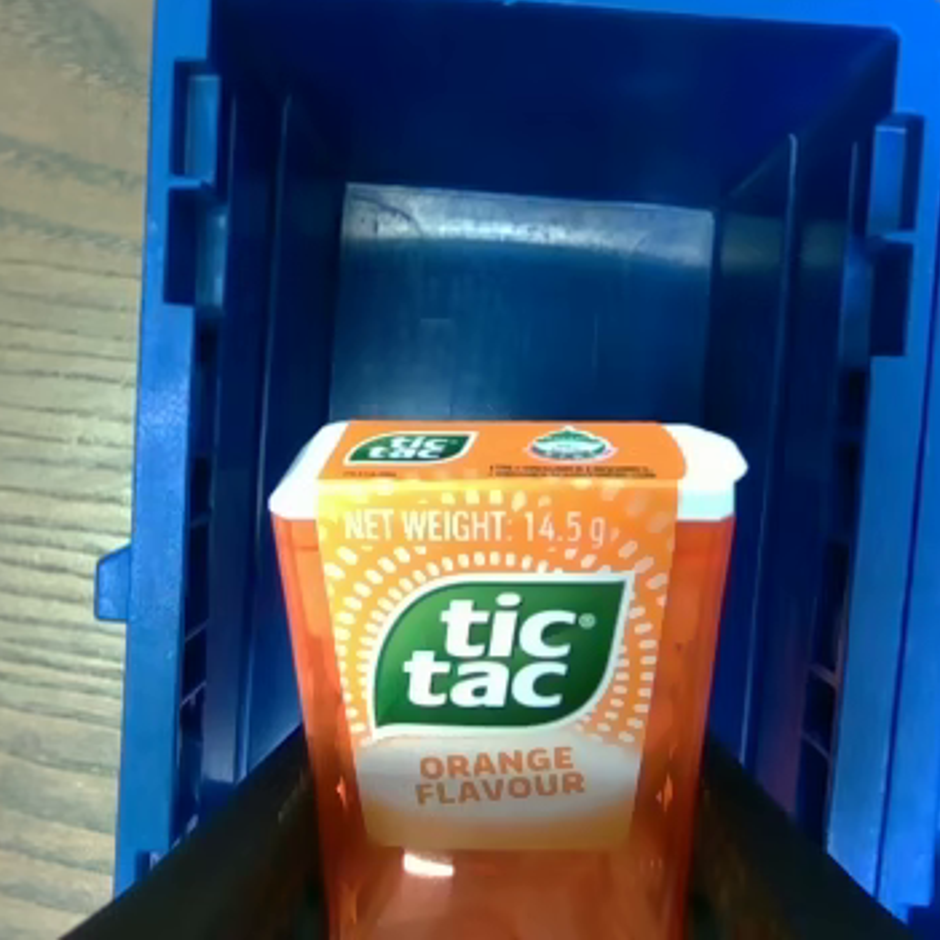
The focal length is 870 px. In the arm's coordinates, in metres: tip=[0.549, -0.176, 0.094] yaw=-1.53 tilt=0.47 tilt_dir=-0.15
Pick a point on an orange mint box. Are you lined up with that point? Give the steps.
Orange mint box: pixel (507, 660)
Spot straight below the gripper: (489, 781)
Offset right in the picture: about 0.001 m
Offset up in the picture: about 0.019 m
Picture right, in the arm's axes = (cos(yaw), sin(yaw)) = (cos(-1.53), sin(-1.53)) = (0.041, -0.999)
Picture up, in the arm's axes = (-sin(yaw), cos(yaw)) = (0.999, 0.041)
Move = offset right * picture right + offset up * picture up = 0.001 * (0.041, -0.999) + 0.019 * (0.999, 0.041) = (0.019, 0.000) m
Goal = tip + move = (0.549, -0.176) + (0.019, 0.000) = (0.568, -0.176) m
Length of the move = sqrt(0.019^2 + 0.000^2) = 0.019 m
Lined up (within 0.02 m)? 0.019 < 0.02, so yes
